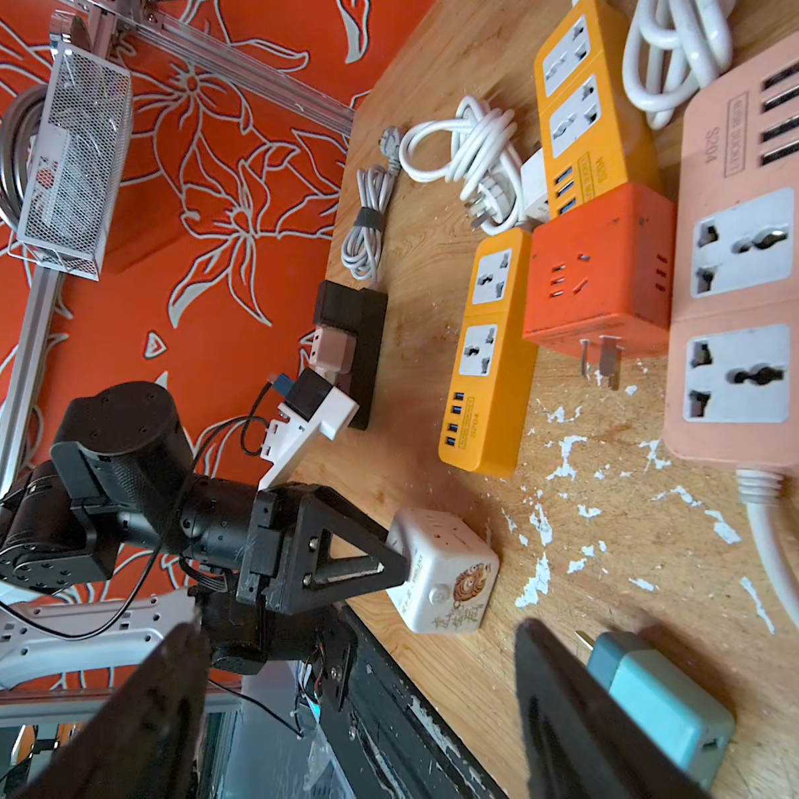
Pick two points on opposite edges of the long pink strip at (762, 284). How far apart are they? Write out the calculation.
Actual size ≈ 15.4 cm
Opposite edges: (762, 468), (764, 51)
Size in the image = √((764 − 762)² + (468 − 51)²) = 417 px
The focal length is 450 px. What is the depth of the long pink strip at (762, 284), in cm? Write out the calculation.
Distance from the camera = focal length × actual size ÷ size in the image = 450 × 15.4 ÷ 417 = 16.6 cm
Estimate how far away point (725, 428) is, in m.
0.168
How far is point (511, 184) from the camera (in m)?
0.339
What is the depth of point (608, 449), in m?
0.241
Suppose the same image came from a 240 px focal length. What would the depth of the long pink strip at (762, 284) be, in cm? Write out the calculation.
Distance from the camera = focal length × actual size ÷ size in the image = 240 × 15.4 ÷ 417 = 8.9 cm
